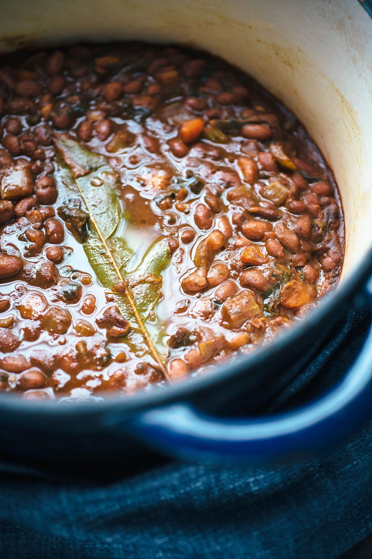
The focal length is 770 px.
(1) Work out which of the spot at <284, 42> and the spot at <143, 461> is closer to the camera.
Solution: the spot at <143, 461>
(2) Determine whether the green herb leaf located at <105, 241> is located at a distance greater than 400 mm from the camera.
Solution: nope
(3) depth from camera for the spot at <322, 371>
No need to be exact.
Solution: 281 mm
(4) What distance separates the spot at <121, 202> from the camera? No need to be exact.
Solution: 317 mm
